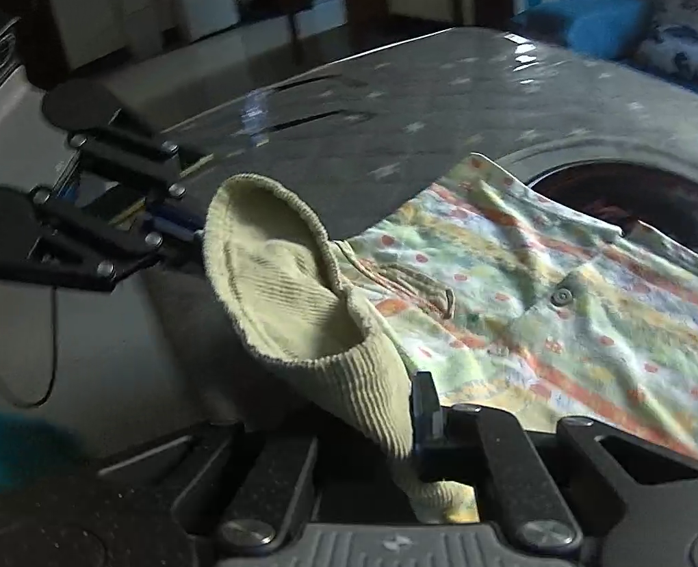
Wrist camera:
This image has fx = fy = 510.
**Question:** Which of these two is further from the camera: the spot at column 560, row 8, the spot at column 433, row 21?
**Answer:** The spot at column 433, row 21.

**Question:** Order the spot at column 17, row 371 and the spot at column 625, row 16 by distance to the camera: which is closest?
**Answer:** The spot at column 17, row 371.

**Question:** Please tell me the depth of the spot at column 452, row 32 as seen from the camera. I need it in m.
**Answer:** 0.86 meters.

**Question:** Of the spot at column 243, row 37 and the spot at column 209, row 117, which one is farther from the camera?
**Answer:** The spot at column 243, row 37.

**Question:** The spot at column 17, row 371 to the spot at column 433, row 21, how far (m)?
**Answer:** 3.14 meters.

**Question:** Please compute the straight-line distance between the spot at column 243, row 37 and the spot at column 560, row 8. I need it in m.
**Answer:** 3.30 meters.

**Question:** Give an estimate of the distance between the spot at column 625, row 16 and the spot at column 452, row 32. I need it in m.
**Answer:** 1.08 meters.

